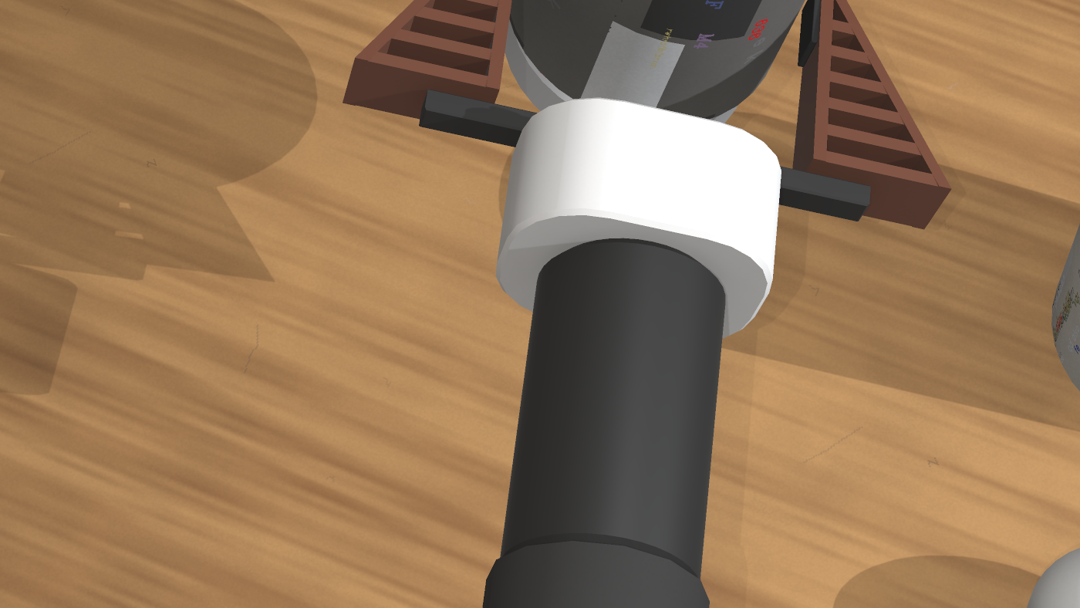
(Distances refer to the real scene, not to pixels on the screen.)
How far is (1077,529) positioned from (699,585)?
7.84 inches

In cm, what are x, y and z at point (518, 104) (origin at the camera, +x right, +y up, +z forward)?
(-0.7, 6.0, 79.8)

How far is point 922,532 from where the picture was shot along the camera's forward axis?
730 mm

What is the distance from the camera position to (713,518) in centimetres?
73.2

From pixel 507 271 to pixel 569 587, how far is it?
96 millimetres

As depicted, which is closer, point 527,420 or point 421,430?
point 527,420

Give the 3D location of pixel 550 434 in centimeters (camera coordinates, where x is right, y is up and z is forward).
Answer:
(0.2, -2.8, 57.9)

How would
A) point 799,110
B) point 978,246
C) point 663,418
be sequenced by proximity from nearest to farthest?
point 663,418, point 799,110, point 978,246

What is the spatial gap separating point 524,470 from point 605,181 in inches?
2.72

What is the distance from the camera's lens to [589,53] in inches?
25.87

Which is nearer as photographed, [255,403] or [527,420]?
[527,420]

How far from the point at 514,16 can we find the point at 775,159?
0.303 ft

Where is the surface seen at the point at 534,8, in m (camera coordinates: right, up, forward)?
(-0.001, 0.074, 0.664)

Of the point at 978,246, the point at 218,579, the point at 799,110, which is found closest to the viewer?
the point at 799,110

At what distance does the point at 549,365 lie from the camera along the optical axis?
590 millimetres

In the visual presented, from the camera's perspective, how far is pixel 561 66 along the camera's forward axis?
668 mm

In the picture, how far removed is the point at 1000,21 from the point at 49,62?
0.952 ft

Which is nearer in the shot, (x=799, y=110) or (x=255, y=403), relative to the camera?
(x=799, y=110)

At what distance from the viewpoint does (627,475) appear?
56.9cm

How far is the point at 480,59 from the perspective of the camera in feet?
2.064

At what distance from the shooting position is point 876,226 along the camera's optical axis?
0.778m

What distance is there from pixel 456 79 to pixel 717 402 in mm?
165

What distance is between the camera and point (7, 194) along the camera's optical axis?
782 mm
